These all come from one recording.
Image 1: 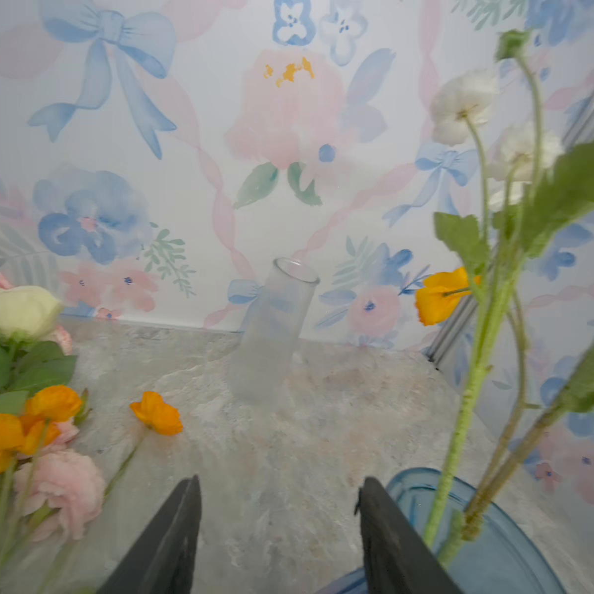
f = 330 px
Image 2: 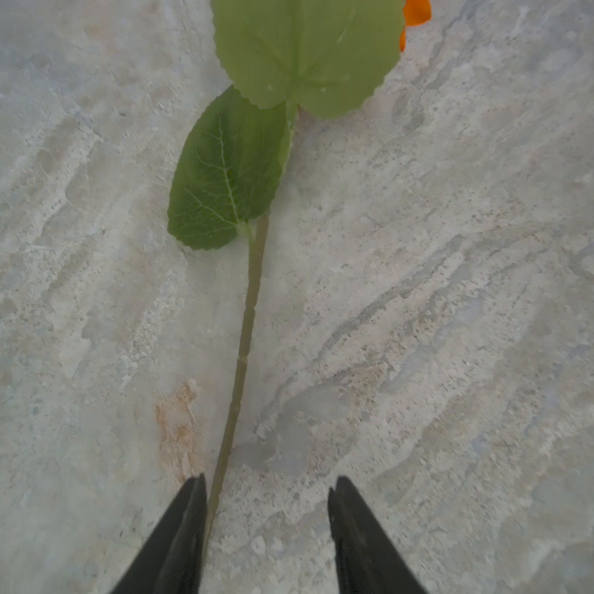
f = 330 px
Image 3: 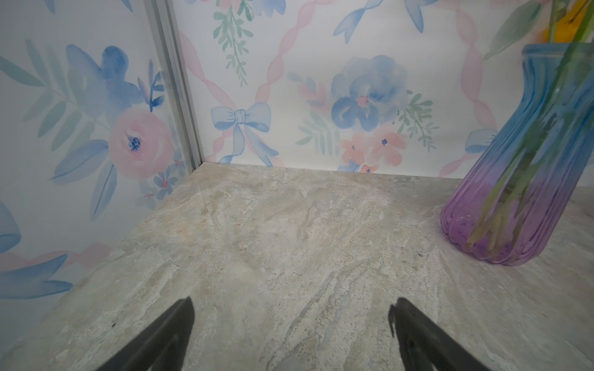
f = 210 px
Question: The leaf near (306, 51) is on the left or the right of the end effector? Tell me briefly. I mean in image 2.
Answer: Right!

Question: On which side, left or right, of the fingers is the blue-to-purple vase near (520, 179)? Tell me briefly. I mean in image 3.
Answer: Looks like right.

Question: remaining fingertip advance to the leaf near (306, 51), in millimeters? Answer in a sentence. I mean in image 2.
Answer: The leaf near (306, 51) is 92 mm ahead.

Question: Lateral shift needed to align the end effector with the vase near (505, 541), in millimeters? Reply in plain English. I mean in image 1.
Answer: 129 mm to the right to line up with the vase near (505, 541).

